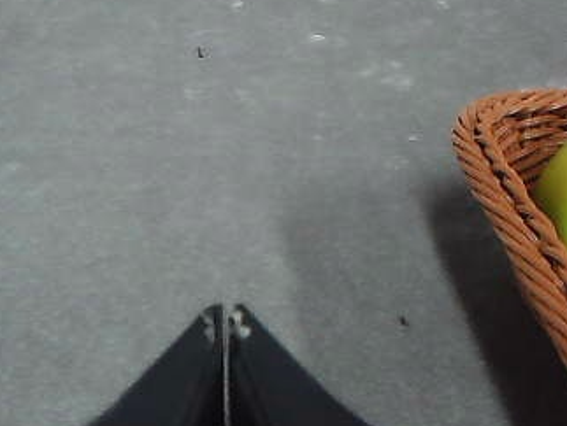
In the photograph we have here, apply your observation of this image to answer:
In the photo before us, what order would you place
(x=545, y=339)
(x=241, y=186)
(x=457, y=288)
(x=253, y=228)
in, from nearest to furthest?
(x=545, y=339) < (x=457, y=288) < (x=253, y=228) < (x=241, y=186)

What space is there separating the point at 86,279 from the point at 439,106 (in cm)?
22.0

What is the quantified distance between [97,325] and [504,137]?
170 mm

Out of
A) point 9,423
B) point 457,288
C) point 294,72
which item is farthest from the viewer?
point 294,72

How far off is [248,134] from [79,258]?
0.124 meters

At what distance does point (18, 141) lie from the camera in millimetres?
414

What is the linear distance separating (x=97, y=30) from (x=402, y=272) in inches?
12.12

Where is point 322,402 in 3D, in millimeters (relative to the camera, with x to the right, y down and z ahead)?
(5, 23, 98)

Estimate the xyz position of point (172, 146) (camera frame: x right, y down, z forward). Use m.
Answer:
(-0.057, -0.035, 0.410)

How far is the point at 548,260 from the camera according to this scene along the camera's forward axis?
0.235 metres

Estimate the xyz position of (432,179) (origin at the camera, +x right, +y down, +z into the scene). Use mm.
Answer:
(70, -16, 383)

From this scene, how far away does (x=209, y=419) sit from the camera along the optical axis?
107 mm

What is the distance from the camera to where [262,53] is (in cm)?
49.8

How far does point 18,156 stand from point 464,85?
9.88 inches

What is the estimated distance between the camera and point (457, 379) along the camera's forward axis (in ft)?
0.931

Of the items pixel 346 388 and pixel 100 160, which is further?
pixel 100 160

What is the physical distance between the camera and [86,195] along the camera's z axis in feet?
1.228

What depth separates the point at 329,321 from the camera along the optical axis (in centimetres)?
30.6

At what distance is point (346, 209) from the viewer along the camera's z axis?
0.365 meters

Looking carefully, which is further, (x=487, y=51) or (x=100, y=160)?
(x=487, y=51)

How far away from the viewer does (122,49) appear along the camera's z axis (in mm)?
506

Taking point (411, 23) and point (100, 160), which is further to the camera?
point (411, 23)

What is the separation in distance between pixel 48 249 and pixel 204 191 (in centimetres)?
7.8
